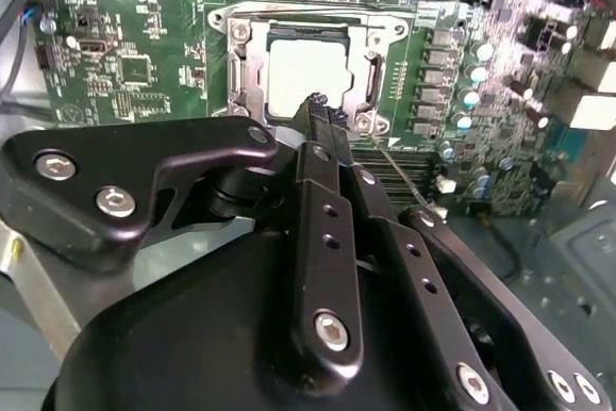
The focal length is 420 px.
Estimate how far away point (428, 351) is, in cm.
6.8
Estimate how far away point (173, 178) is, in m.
0.090
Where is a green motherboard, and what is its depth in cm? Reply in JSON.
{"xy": [430, 14], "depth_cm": 21.5}
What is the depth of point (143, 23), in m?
0.216
